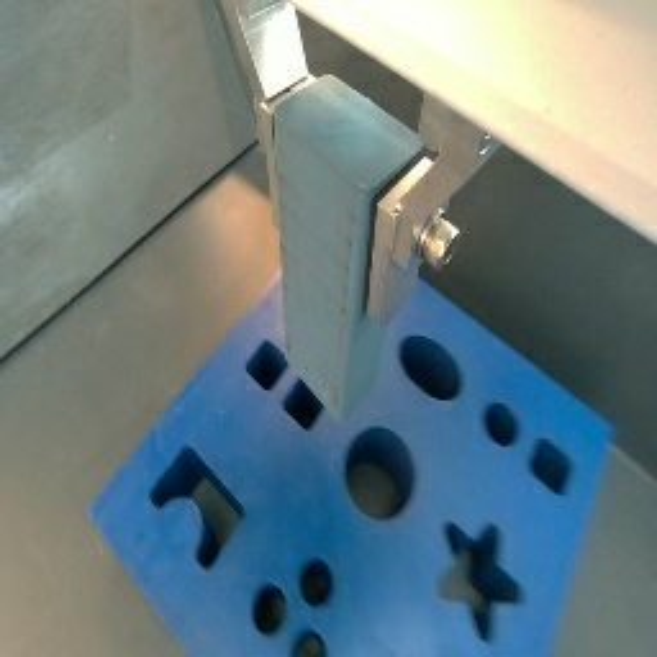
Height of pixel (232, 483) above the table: 50mm
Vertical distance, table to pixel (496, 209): 73mm
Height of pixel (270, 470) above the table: 50mm
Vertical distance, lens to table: 285mm
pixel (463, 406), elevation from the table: 50mm
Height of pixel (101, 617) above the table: 0mm
